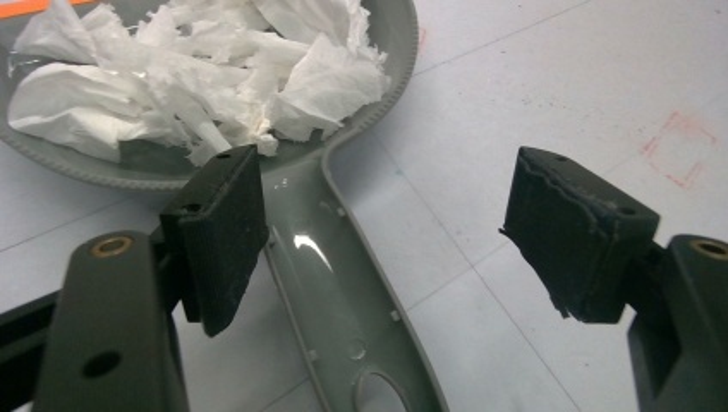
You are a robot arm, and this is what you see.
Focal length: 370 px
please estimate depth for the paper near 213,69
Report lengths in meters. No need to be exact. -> 0.14
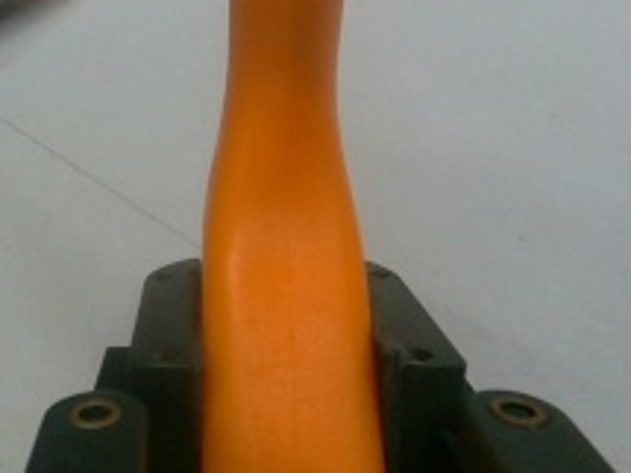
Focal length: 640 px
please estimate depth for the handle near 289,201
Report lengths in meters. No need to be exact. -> 0.09
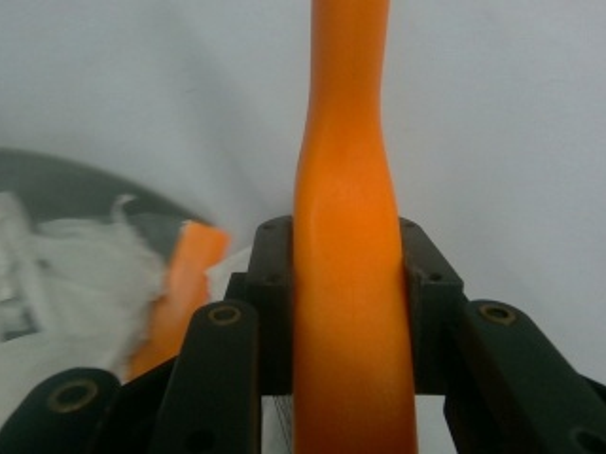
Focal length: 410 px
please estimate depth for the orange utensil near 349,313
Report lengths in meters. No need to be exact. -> 0.08
